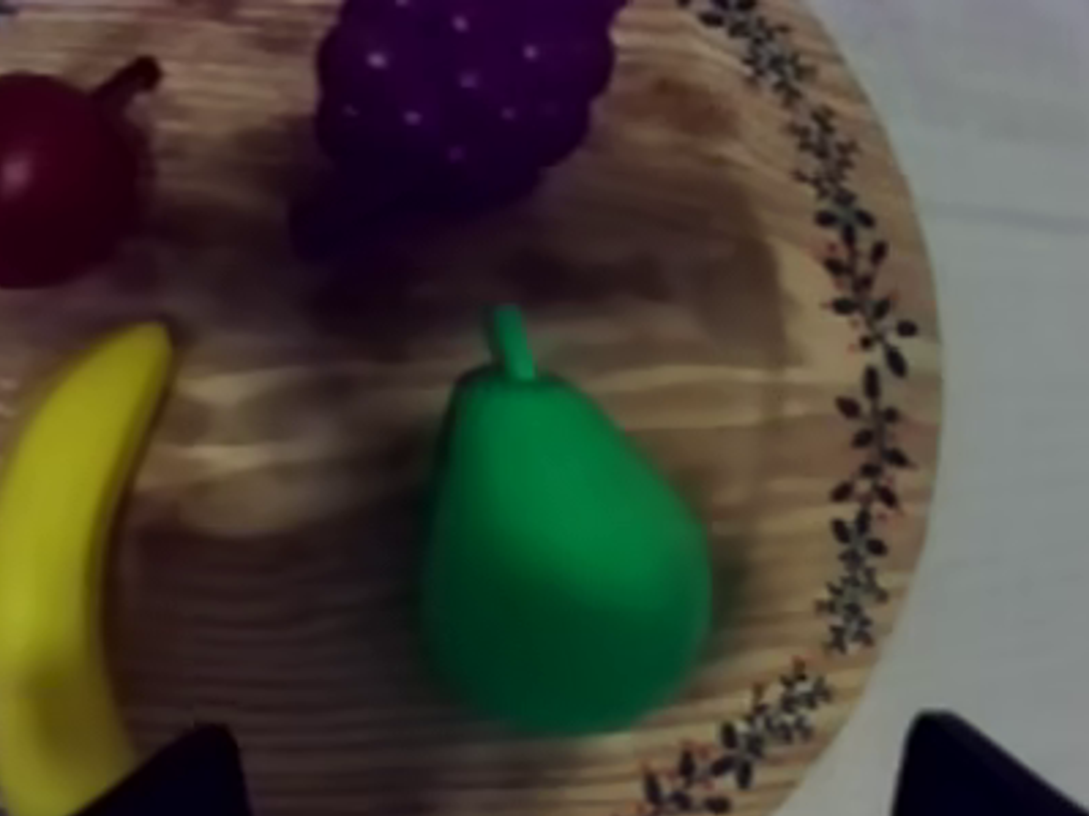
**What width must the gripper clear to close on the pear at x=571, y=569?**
It measures about 56 mm.

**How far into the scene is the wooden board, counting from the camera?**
Roughly 263 mm.

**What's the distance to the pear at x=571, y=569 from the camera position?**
It's about 203 mm away.

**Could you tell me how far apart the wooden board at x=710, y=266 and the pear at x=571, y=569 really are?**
roughly 100 mm

